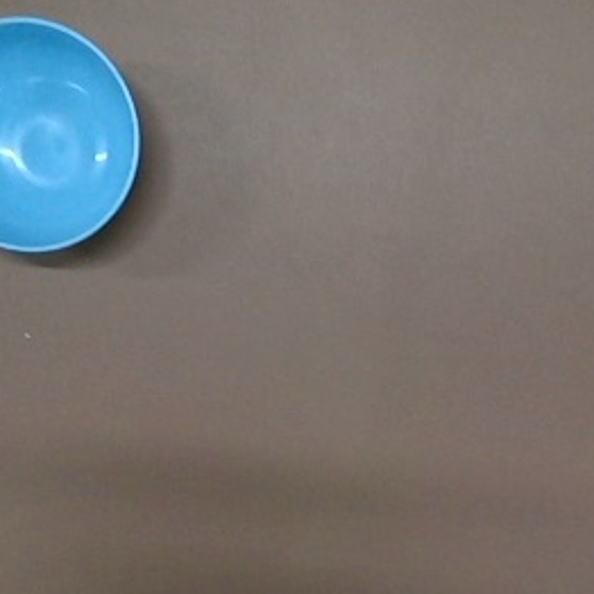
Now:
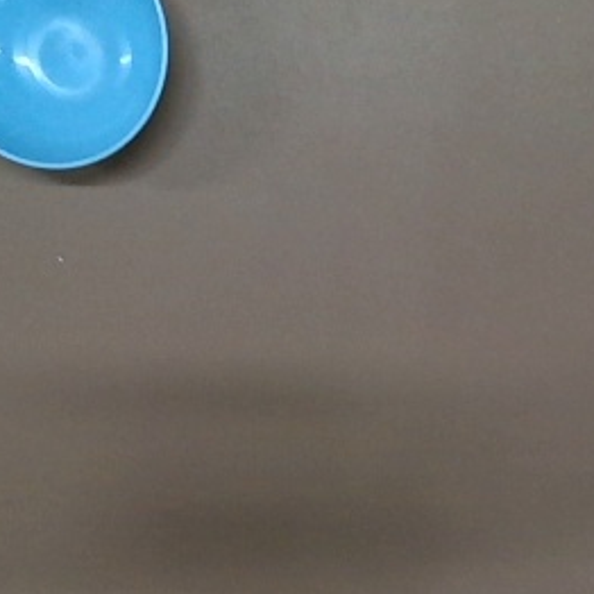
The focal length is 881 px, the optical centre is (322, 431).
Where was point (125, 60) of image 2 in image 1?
[101, 156]
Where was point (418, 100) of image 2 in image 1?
[374, 209]
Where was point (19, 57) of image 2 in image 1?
[2, 148]
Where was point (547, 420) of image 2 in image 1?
[487, 518]
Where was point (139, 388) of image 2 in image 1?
[93, 464]
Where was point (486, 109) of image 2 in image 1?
[438, 221]
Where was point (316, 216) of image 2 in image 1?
[273, 310]
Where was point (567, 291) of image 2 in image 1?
[510, 395]
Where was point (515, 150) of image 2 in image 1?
[464, 260]
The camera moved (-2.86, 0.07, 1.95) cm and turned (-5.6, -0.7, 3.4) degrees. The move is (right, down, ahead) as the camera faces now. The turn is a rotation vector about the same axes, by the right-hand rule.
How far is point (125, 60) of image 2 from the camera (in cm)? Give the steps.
Match in image 1: (101, 156)
Lens distortion: small
With the camera's turn undone = (101, 156) rotated by (5.6, 0.7, -3.4) degrees = (86, 73)
Disparity in x = 86 − 125 = -39 px
Pixels from centre = 86 − 322 = -236 px
Depth = (focal length × move right − pixels from centre × move ahead) ÷ disparity = (881 × (-2.86) − (-236) × 1.95) ÷ (-39) = (-2519.66 − (-460.2)) ÷ (-39) = -2059.46 ÷ (-39) = 52.8 cm
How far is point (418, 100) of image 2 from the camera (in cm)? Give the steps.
Match in image 1: (374, 209)
Lens distortion: small
With the camera's turn undone = (374, 209) rotated by (5.6, 0.7, -3.4) degrees = (370, 112)
Disparity in x = 370 − 418 = -48 px
Pixels from centre = 370 − 322 = 48 px
Depth = (focal length × move right − pixels from centre × move ahead) ÷ disparity = (881 × (-2.86) − 48 × 1.95) ÷ (-48) = (-2519.66 − 93.6) ÷ (-48) = -2613.26 ÷ (-48) = 54.4 cm
